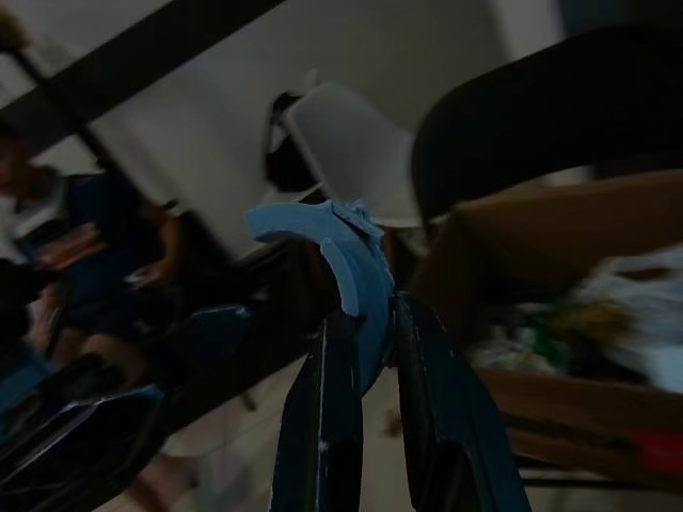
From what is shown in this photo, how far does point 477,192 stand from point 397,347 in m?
0.577

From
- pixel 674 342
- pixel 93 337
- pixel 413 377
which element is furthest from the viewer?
pixel 93 337

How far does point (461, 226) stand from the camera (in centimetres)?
63.1

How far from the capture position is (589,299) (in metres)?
0.425

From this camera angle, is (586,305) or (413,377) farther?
(586,305)

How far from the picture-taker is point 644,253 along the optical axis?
0.525 m

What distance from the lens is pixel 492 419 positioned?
0.071 meters

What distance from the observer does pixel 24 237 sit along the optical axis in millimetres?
1239

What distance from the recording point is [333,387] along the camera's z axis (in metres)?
0.075

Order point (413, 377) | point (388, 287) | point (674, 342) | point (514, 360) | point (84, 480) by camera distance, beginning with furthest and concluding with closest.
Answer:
1. point (514, 360)
2. point (674, 342)
3. point (84, 480)
4. point (388, 287)
5. point (413, 377)

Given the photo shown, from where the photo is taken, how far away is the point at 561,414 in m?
0.368

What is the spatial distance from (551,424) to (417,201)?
1.207 feet

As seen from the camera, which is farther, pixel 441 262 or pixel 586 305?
pixel 441 262

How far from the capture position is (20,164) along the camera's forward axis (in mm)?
1212

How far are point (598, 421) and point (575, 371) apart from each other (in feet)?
0.267

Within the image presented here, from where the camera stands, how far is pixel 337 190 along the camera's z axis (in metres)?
1.216

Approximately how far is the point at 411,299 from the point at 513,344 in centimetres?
49.2

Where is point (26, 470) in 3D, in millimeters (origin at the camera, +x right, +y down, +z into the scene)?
(-99, 72, 139)

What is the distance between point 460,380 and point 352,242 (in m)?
0.046

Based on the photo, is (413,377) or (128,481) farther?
(128,481)

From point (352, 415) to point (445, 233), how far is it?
0.558m

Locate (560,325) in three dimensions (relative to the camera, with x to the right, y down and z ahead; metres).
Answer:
(0.229, 0.082, 0.446)

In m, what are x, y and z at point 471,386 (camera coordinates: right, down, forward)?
(0.024, 0.025, 0.077)
